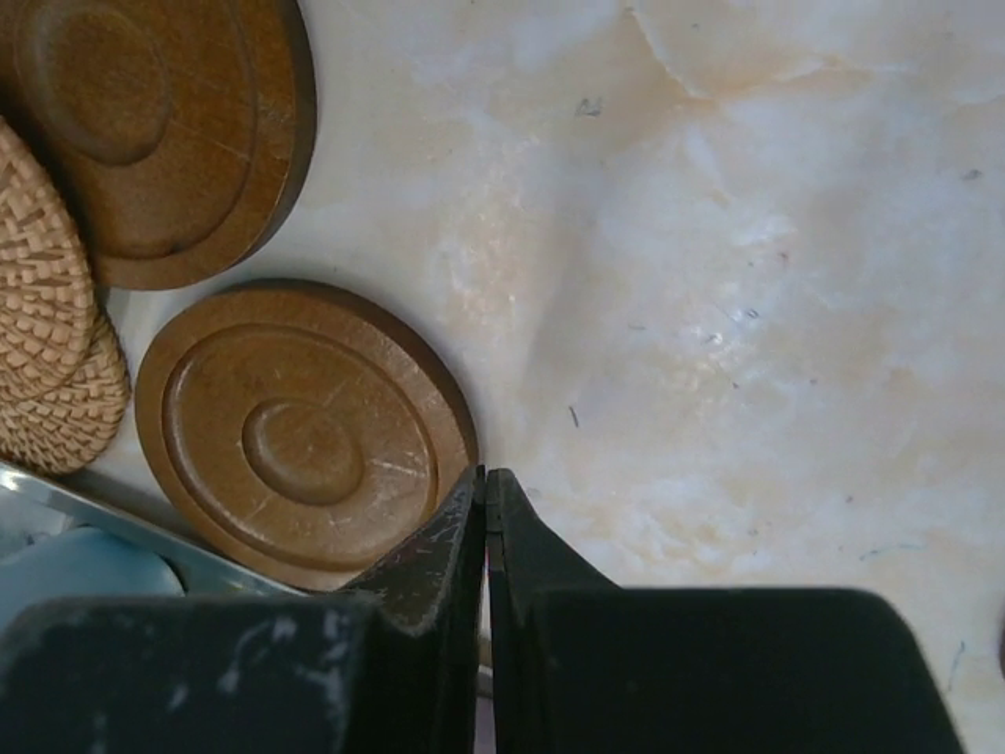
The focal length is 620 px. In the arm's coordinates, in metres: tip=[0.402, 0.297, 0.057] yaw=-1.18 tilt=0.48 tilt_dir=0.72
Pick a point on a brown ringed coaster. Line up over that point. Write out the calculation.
Brown ringed coaster: pixel (308, 431)
Spot straight below the gripper: (508, 401)
Offset right in the image ≈ -0.062 m
Offset up in the image ≈ -0.013 m
Image right, in the arm's axes = (cos(yaw), sin(yaw)) = (cos(-1.18), sin(-1.18)) = (0.381, -0.925)
Image up, in the arm's axes = (-sin(yaw), cos(yaw)) = (0.925, 0.381)
Move = offset right × image right + offset up × image up = -0.062 × (0.381, -0.925) + (-0.013) × (0.925, 0.381) = (-0.036, 0.052) m
Goal = tip + move = (0.402, 0.297) + (-0.036, 0.052) = (0.366, 0.349) m
Length of the move = √((-0.036)² + 0.052²) = 0.063 m
Lined up before the move (within 0.02 m)? 0.063 ≥ 0.02, so no
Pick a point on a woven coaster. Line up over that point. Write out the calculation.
Woven coaster: pixel (47, 289)
Spot straight below the gripper: (508, 401)
Offset right in the image ≈ -0.128 m
Offset up in the image ≈ 0.031 m
Image right, in the arm's axes = (cos(yaw), sin(yaw)) = (cos(-1.18), sin(-1.18)) = (0.381, -0.925)
Image up, in the arm's axes = (-sin(yaw), cos(yaw)) = (0.925, 0.381)
Move = offset right × image right + offset up × image up = -0.128 × (0.381, -0.925) + 0.031 × (0.925, 0.381) = (-0.020, 0.130) m
Goal = tip + move = (0.402, 0.297) + (-0.020, 0.130) = (0.382, 0.427) m
Length of the move = √((-0.020)² + 0.130²) = 0.132 m
Lined up before the move (within 0.02 m)? 0.132 ≥ 0.02, so no
